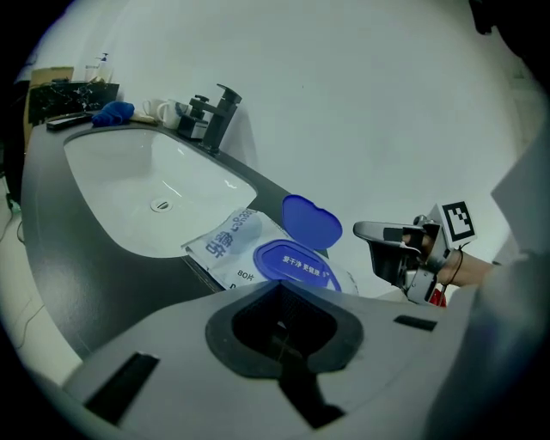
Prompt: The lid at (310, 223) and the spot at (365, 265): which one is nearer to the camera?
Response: I'd say the lid at (310, 223).

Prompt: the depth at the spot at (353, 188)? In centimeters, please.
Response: I'd say 38.7 cm.

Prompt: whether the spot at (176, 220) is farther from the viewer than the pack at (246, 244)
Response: Yes

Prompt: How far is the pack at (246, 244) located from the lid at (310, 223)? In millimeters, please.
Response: Straight line: 112 mm.

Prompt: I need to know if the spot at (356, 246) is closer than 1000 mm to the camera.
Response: Yes

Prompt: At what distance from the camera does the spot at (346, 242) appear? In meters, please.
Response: About 0.491 m.

